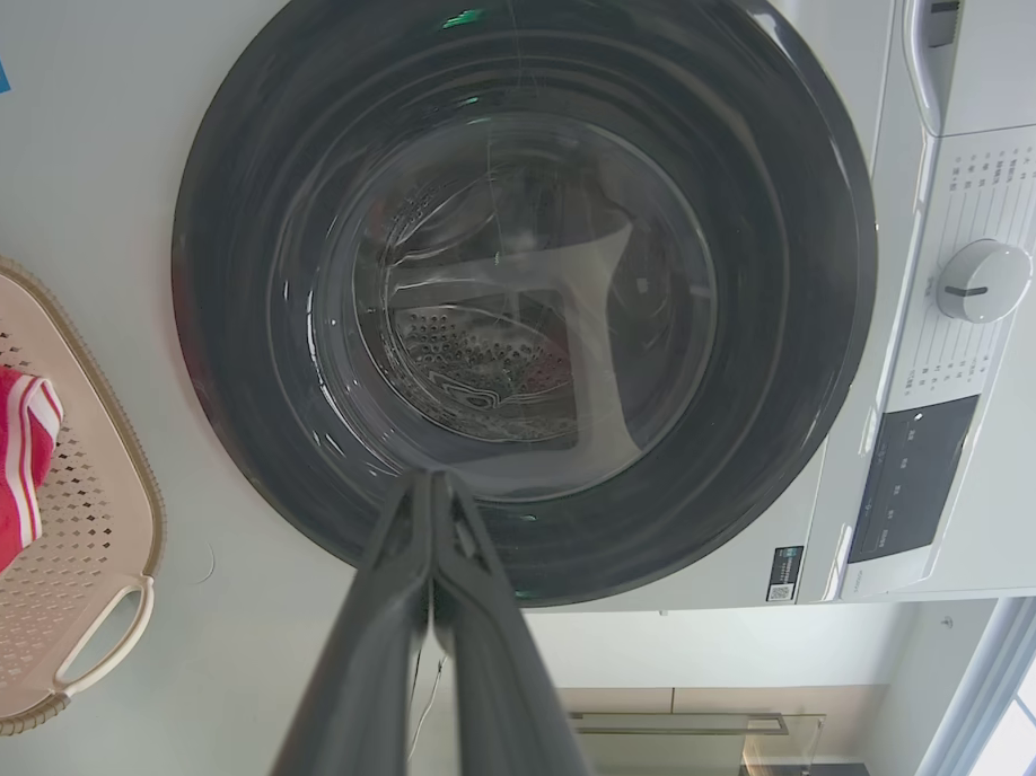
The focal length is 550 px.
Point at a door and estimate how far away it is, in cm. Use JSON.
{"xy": [800, 281], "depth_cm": 33.6}
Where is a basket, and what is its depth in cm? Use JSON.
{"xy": [102, 496], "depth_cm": 44.4}
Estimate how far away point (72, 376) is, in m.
0.409
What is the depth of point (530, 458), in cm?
46.1
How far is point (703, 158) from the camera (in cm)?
32.0
